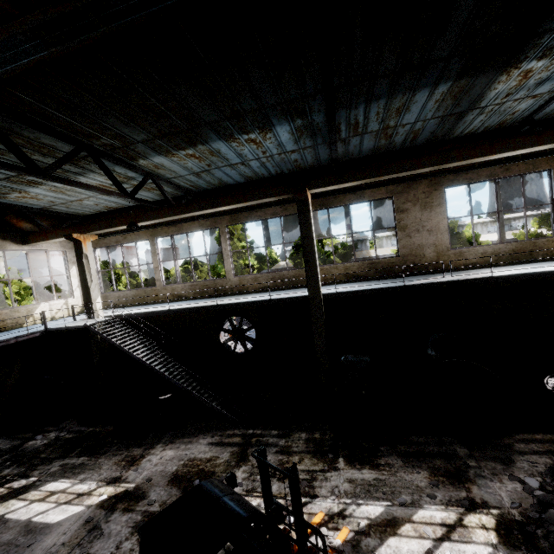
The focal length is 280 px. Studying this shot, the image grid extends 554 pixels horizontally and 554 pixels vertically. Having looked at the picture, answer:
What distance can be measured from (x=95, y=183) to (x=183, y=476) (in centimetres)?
1099

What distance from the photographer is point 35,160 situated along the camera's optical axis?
8.72 m

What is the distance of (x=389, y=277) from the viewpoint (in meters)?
12.2

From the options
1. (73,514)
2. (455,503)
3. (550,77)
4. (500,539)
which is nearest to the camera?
(500,539)

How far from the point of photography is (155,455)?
8641mm

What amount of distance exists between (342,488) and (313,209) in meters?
10.2

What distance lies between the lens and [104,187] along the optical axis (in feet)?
38.5

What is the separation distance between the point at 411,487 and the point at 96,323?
11.9 metres

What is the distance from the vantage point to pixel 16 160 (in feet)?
28.1

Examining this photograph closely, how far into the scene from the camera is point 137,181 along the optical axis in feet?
37.9

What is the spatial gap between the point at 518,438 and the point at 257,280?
10511mm

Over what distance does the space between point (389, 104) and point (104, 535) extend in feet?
42.8

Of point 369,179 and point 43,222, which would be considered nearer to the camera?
point 369,179

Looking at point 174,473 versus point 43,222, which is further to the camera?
point 43,222

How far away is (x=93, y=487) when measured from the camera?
7625 mm

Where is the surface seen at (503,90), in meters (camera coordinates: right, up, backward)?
(6.65, 5.48, -8.14)

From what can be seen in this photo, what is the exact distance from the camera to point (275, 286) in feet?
44.2

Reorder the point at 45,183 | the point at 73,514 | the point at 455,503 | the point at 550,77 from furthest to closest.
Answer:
the point at 45,183 > the point at 550,77 > the point at 73,514 > the point at 455,503

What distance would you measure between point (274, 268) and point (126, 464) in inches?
1102

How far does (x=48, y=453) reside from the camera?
376 inches

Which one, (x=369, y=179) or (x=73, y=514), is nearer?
(x=73, y=514)

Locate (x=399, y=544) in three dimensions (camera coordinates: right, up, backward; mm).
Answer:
(2266, -4957, -5125)

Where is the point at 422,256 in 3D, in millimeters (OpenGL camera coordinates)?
(6253, 872, -11875)
